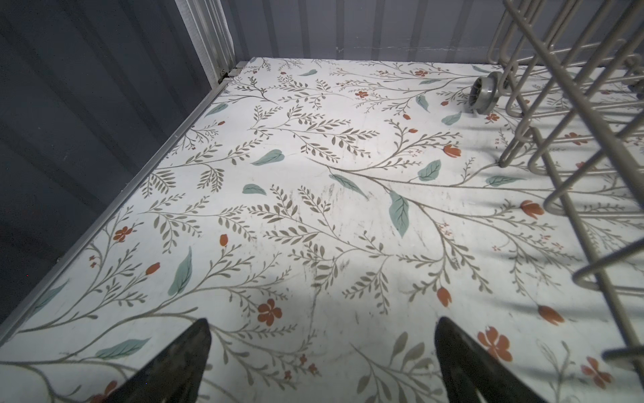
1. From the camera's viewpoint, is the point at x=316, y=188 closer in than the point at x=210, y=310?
No.
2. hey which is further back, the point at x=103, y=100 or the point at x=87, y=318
The point at x=103, y=100.
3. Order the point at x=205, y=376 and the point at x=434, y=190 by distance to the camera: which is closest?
The point at x=205, y=376.
